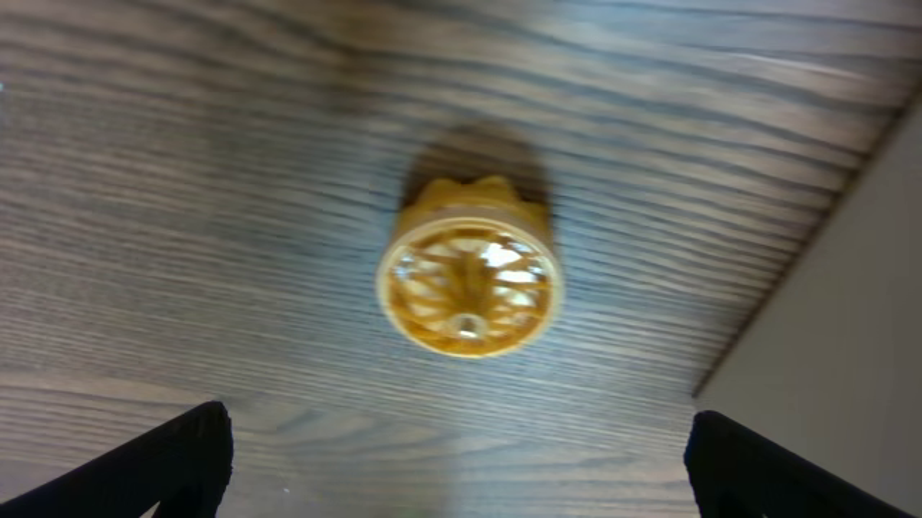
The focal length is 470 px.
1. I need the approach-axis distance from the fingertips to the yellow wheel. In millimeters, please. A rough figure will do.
39
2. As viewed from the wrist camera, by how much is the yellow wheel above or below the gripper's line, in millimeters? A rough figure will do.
15 up
